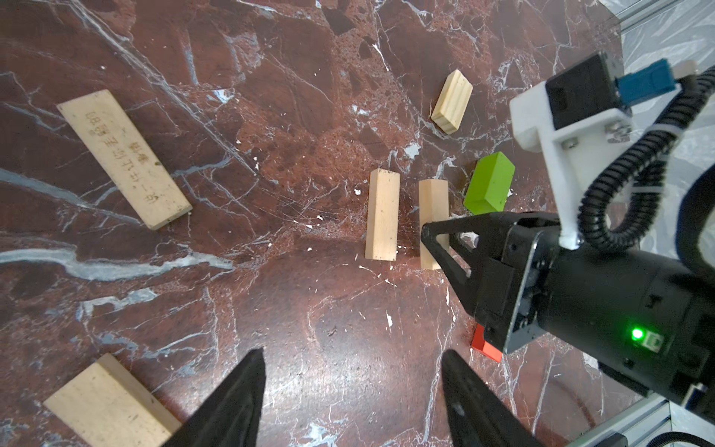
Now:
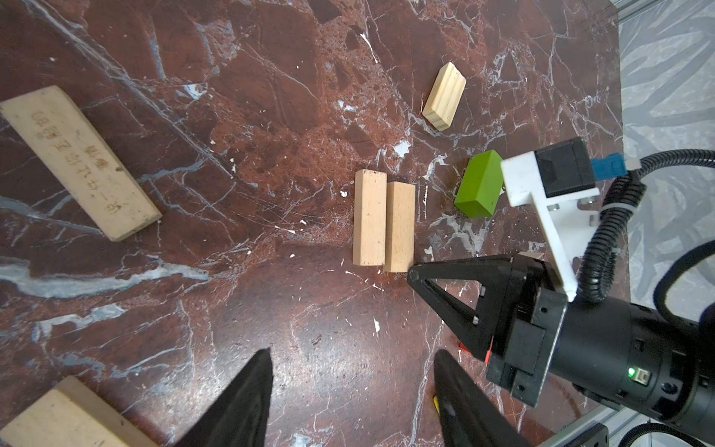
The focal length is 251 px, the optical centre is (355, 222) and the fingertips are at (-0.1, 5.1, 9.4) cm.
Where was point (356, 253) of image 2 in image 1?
[369, 248]
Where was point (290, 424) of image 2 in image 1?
[307, 413]
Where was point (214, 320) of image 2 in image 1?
[237, 307]
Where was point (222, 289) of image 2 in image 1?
[244, 279]
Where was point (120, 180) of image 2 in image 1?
[158, 174]
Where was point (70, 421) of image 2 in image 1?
[108, 393]
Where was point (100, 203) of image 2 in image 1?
[141, 194]
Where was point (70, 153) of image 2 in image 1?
[117, 148]
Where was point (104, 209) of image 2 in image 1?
[144, 199]
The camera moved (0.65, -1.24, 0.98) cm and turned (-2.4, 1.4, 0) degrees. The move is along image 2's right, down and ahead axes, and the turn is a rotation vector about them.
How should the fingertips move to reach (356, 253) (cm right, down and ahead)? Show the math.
Same point in image 1: (369, 248)
Lens distortion: small
With the camera's turn undone = (369, 248) rotated by (2.4, -1.4, 0) degrees = (363, 237)
Disparity in y = 237 - 253 = -16 px
Pixels from centre = 237 - 222 = 15 px
Depth = (focal length × move down - pixels from centre × move ahead) / disparity = (251 × (-1.24) - 15 × 0.98) / (-16) = (-311.24 - 14.7) / (-16) = -325.94 / (-16) = 20.4 cm
Right of the camera = (x - centre x) × depth / focal length = (356 - 355) × 20.4 / 251 = 0.1 cm
Down from the camera = (y - centre y) × depth / focal length = (253 - 222) × 20.4 / 251 = 2.5 cm
From the fingertips = (right, down, depth) - fingertips = (0.1, 2.5, 20.4) - (-0.1, 5.1, 9.4) = (0.2, -2.6, 11.0) cm
Between the fingers? no
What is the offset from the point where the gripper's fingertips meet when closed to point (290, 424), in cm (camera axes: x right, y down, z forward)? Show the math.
Same point in image 1: (307, 413)
Lens distortion: small
With the camera's turn undone = (307, 413) rotated by (2.4, -1.4, 0) degrees = (302, 398)
Disparity in y = 398 - 424 = -26 px
Pixels from centre = 398 - 222 = 176 px
Depth = (focal length × move down - pixels from centre × move ahead) / disparity = (251 × (-1.24) - 176 × 0.98) / (-26) = (-311.24 - 172.48) / (-26) = -483.72 / (-26) = 18.6 cm
Right of the camera ≈ -4.8 cm
Down from the camera ≈ 14.0 cm
From the fingertips = (right, down, depth) - fingertips = (-4.8, 14.0, 18.6) - (-0.1, 5.1, 9.4) = (-4.7, 8.9, 9.2) cm
Between the fingers? no
